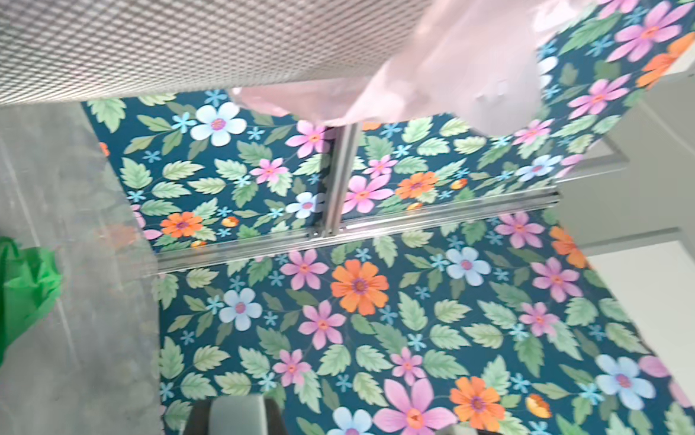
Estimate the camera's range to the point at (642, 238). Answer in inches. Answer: Looks like 45.6in.
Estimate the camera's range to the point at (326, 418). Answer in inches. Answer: Looks like 30.1in.
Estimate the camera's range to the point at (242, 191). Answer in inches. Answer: Looks like 29.5in.
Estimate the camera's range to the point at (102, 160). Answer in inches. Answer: Looks like 19.4in.
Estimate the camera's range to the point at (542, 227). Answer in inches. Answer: Looks like 41.9in.
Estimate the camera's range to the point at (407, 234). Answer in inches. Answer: Looks like 39.1in.
